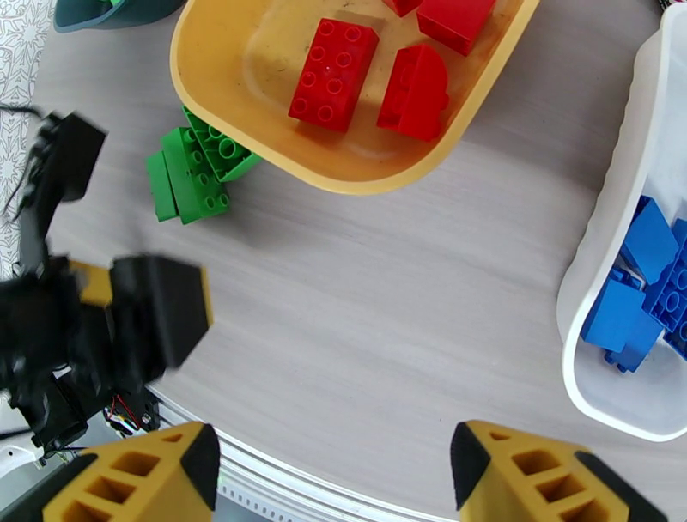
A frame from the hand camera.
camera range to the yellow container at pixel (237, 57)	198 mm.
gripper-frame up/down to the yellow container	Up 114 mm.
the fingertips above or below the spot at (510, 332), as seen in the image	Below.
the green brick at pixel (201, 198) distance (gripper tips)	183 mm.
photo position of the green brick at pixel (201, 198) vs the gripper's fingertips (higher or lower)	Higher.
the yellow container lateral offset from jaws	Left 69 mm.
